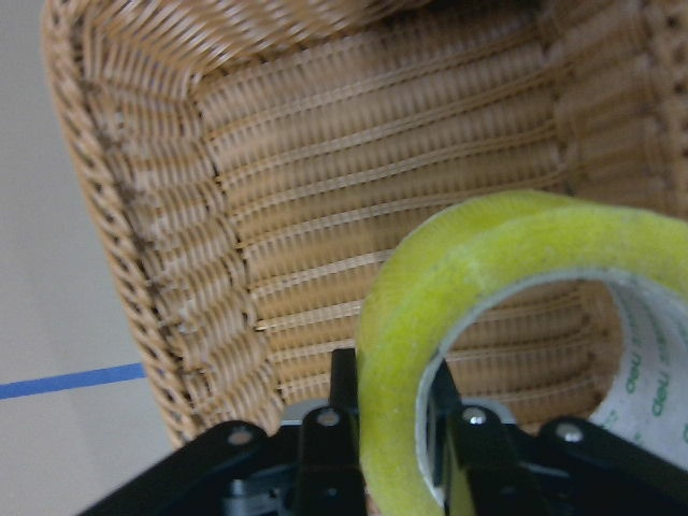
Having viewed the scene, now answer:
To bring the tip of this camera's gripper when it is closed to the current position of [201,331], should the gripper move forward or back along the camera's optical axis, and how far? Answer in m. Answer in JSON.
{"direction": "forward", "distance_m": 0.087}

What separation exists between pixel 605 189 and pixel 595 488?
0.526 feet

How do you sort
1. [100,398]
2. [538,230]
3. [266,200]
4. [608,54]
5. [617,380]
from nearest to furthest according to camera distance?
[538,230] < [617,380] < [608,54] < [266,200] < [100,398]

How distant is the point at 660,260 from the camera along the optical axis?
11.9 cm

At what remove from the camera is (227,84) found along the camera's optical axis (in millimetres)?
251

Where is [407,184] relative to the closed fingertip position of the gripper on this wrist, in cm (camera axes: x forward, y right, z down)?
(9.2, 1.6, -7.4)

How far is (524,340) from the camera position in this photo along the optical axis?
0.834ft

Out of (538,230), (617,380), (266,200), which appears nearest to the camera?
(538,230)

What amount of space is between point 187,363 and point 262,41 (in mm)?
157

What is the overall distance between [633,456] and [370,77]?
0.650ft

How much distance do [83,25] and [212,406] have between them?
0.176 m

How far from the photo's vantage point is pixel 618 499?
3.55 inches

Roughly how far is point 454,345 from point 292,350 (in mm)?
88

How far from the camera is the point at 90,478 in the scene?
1.057ft

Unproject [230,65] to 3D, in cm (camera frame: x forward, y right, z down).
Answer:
(24.8, -6.0, -9.5)

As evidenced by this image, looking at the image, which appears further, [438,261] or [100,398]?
[100,398]

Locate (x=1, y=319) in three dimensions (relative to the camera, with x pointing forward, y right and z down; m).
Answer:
(0.304, -0.213, 0.039)

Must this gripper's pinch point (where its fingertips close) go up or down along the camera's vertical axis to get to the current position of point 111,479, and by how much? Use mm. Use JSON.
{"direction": "down", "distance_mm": 104}

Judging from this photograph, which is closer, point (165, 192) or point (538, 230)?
point (538, 230)

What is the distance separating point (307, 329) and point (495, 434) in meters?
0.181

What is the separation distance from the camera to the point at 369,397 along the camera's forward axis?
0.125m

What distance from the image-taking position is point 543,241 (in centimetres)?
11.7

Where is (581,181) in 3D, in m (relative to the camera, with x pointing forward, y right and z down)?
(0.235, 0.107, -0.035)

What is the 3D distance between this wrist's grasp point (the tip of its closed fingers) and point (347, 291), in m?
0.112

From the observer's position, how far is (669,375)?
0.150 m

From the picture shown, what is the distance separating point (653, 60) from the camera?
18.5cm

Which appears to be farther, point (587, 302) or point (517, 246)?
point (587, 302)
